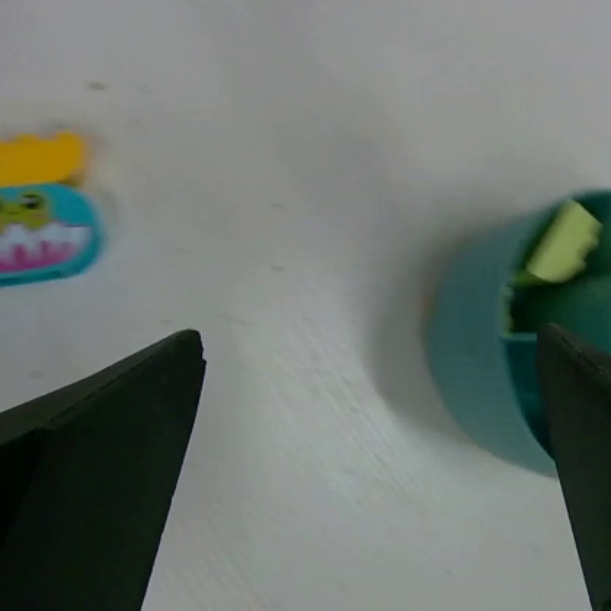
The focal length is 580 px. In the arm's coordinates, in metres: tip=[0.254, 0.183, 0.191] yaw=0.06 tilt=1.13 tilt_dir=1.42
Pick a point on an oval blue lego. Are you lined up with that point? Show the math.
Oval blue lego: pixel (2, 236)
Going straight down, the gripper lands at: (248, 366)
Offset right in the picture ≈ -0.111 m
Offset up in the picture ≈ 0.051 m
Picture right, in the arm's axes = (cos(yaw), sin(yaw)) = (cos(0.06), sin(0.06)) = (0.998, 0.060)
Picture up, in the arm's axes = (-sin(yaw), cos(yaw)) = (-0.060, 0.998)
Move = offset right · picture right + offset up · picture up = -0.111 · (0.998, 0.060) + 0.051 · (-0.060, 0.998) = (-0.114, 0.044) m
Target = tip + move = (0.254, 0.183) + (-0.114, 0.044) = (0.140, 0.227) m
Length of the move = √((-0.114)² + 0.044²) = 0.122 m
Lined up (within 0.02 m)? 0.122 ≥ 0.02, so no
